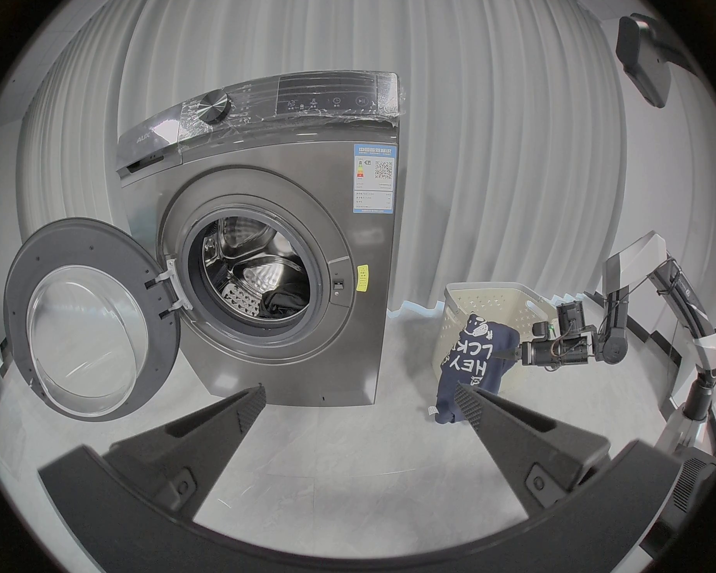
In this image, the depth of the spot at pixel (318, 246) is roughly 0.35 m.
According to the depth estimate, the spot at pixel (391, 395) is 0.65 m from the camera.
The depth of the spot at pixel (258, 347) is 0.46 m.
